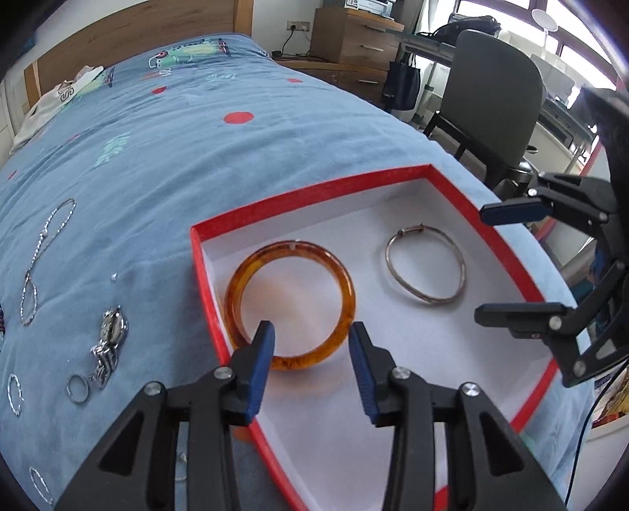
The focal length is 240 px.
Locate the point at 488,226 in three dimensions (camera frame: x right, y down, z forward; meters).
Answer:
(0.142, -0.031, 0.154)

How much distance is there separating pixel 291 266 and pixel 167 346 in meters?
0.09

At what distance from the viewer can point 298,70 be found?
1.07 metres

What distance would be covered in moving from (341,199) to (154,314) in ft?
0.50

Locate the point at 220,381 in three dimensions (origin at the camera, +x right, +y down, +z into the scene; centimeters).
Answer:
(-3.1, 4.0, 7.2)

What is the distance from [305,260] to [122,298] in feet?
0.43

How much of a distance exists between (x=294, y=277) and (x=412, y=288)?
0.08 metres

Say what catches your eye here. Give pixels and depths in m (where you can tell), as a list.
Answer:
- chain (41,247)
- silver bangle (460,271)
- amber bangle (346,291)
- blue bedspread (165,165): 0.210 m
- watch (112,330): 0.113 m
- red box (507,251): 0.143 m

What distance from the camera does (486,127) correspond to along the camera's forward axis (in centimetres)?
58.9

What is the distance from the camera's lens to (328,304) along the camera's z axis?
149 millimetres

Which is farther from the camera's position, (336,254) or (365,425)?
(336,254)

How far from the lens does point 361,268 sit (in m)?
0.17

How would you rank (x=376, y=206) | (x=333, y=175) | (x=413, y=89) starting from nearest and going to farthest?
1. (x=376, y=206)
2. (x=333, y=175)
3. (x=413, y=89)

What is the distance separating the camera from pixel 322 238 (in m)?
0.17

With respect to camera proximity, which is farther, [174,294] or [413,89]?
[413,89]

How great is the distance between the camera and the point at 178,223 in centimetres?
16.7

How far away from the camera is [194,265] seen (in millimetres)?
149

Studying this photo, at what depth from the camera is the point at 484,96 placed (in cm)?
51.8
